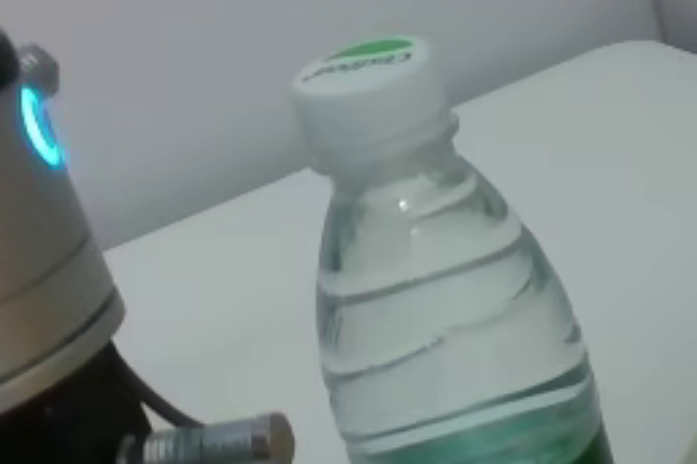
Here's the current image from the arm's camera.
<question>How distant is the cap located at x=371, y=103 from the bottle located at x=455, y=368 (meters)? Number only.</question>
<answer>0.061</answer>
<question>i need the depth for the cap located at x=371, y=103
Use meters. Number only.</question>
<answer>0.333</answer>
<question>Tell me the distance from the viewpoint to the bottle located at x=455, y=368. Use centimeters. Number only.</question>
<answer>35.5</answer>
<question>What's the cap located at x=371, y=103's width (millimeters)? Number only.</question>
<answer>30</answer>
